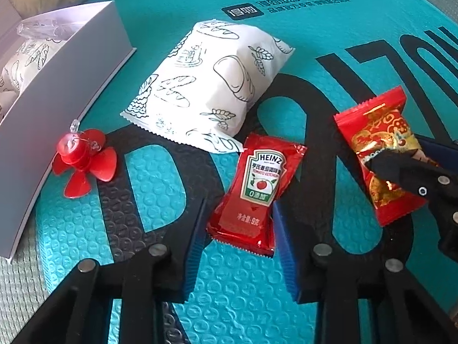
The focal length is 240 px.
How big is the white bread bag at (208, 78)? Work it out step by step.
Real size ≈ 8.3 cm
Opposite edges: (176, 142), (237, 23)
Apparent size = √((237 − 176)² + (142 − 23)²) = 134 px
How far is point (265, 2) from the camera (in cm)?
26.6
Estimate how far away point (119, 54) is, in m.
0.19
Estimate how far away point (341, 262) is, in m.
0.07
